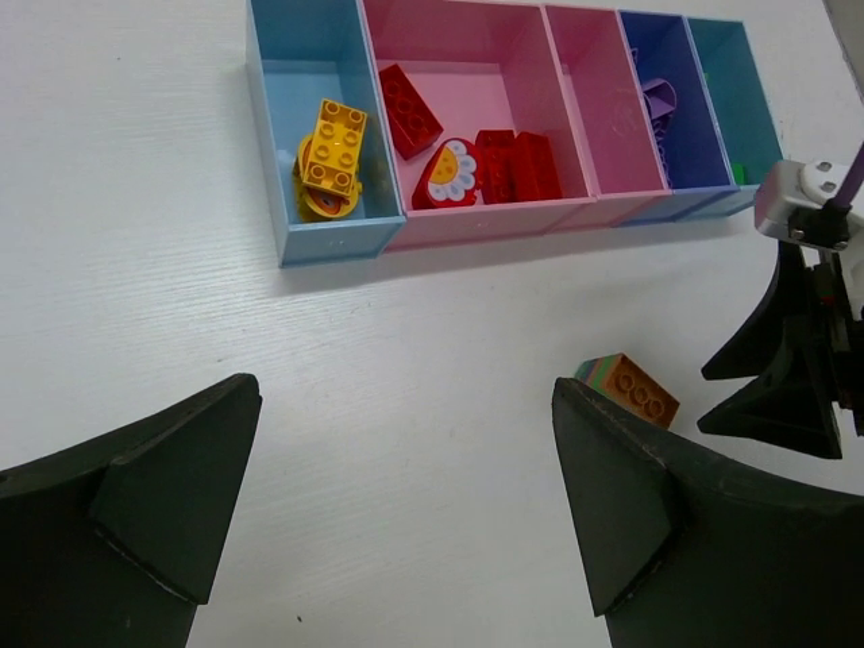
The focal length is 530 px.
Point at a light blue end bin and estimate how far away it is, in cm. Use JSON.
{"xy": [307, 53], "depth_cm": 40.3}
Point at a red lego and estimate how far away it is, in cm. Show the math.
Location: (532, 162)
Opposite edges: (512, 170), (554, 163)
Span in the image = √((554 − 512)² + (170 − 163)²) = 43 px
Physical span ≈ 3.3 cm
Depth = focal length × physical span / span in the image = 530 × 3.3 / 43 = 40.7 cm
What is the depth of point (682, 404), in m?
0.472
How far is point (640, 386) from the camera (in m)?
0.398
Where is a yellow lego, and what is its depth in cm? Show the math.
Location: (328, 172)
Opposite edges: (323, 190), (347, 107)
Span in the image = √((347 − 323)² + (190 − 107)²) = 86 px
Physical span ≈ 6.1 cm
Depth = focal length × physical span / span in the image = 530 × 6.1 / 86 = 37.6 cm
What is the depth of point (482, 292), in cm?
42.8
